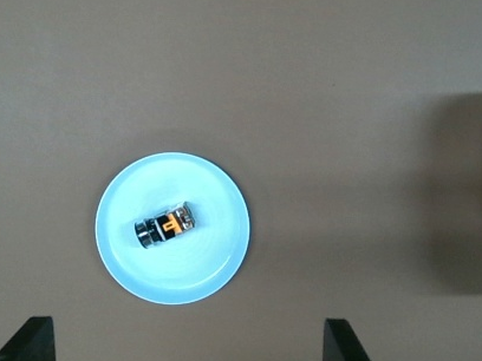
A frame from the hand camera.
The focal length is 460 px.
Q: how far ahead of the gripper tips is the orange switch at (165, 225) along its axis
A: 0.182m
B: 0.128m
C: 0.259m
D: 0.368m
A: D
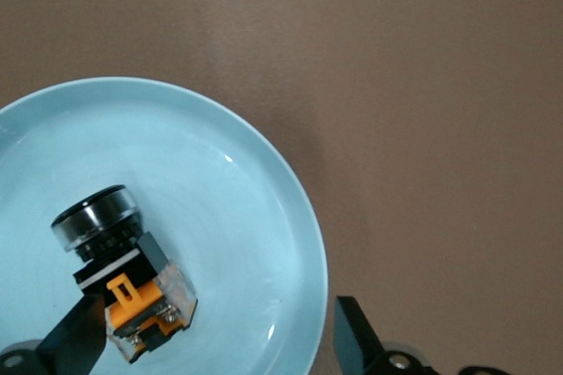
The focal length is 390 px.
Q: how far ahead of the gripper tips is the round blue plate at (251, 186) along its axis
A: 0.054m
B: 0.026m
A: B
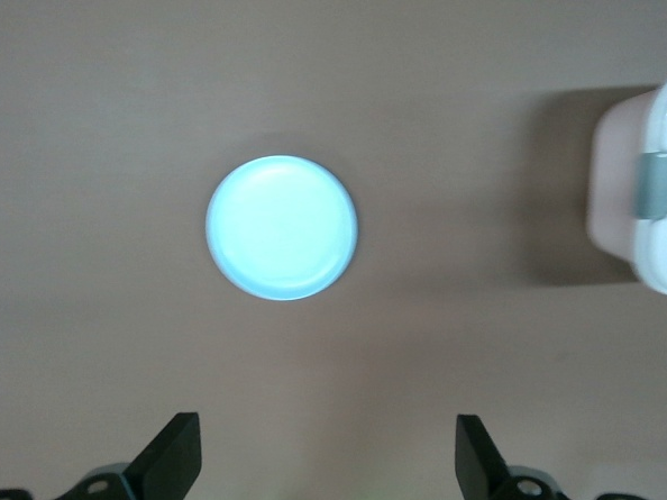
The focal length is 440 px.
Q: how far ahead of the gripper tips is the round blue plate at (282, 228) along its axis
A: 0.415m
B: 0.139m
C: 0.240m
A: A
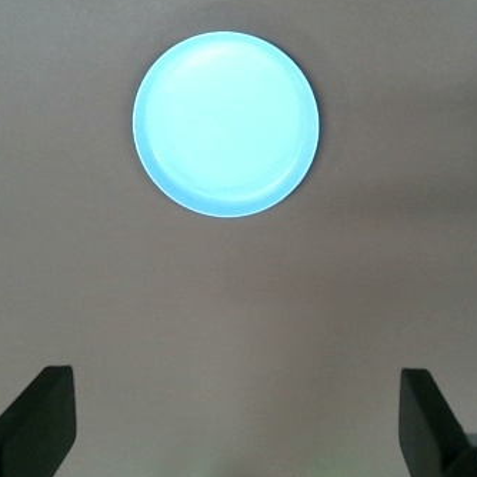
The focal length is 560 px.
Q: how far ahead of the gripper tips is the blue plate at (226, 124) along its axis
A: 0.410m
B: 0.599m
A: A
